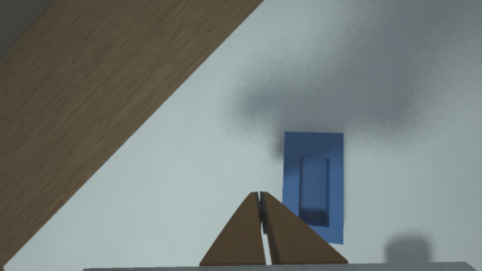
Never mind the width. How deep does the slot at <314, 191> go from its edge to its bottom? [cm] 1.4
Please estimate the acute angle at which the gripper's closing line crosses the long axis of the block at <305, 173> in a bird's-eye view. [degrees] 86
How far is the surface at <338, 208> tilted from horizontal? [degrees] 0
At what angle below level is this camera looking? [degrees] 78
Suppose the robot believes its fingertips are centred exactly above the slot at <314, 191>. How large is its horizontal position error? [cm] 4.0
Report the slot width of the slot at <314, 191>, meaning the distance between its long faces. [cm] 2.3
